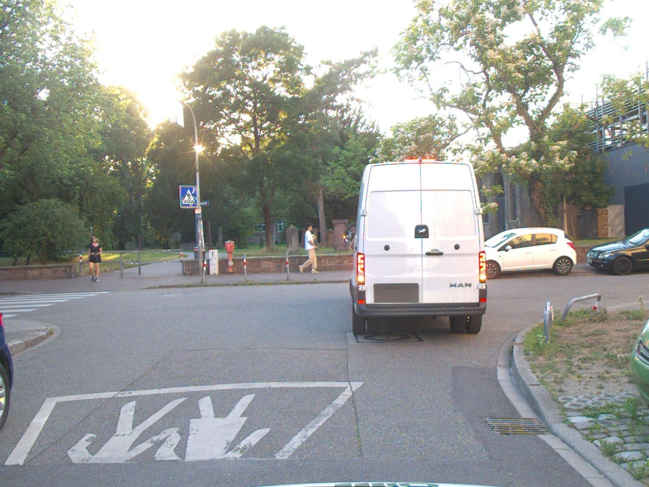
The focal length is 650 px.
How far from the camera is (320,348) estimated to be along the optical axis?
358 inches

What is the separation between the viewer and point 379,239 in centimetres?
939

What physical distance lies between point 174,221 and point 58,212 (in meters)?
39.8

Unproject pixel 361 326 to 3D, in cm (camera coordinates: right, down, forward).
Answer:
(58, 124, 1029)

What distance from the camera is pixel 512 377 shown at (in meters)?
7.49

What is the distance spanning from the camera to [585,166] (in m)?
33.3

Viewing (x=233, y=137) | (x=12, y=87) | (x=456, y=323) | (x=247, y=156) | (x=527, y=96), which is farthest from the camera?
(x=233, y=137)

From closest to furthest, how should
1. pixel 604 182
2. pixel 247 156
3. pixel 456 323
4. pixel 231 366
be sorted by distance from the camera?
pixel 231 366 → pixel 456 323 → pixel 604 182 → pixel 247 156

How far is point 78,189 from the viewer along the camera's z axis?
34.4m

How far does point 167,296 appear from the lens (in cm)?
1876

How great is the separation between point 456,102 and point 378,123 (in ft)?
146

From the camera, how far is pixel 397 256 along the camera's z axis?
30.6 feet

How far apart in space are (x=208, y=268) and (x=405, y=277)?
17.8m

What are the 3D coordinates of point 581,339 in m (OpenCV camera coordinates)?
(3.43, 1.22, 8.61)

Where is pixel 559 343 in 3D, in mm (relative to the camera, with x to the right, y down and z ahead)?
(3034, 1227, 8340)

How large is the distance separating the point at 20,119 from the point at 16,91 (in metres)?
2.80

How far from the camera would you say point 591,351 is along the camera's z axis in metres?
7.91

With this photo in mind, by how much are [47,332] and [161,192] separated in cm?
5598

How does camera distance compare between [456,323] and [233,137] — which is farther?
[233,137]

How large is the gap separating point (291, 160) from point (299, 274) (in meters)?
16.6

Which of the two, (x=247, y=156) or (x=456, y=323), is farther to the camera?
(x=247, y=156)

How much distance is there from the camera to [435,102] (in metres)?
23.0

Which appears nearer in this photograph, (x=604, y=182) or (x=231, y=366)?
(x=231, y=366)
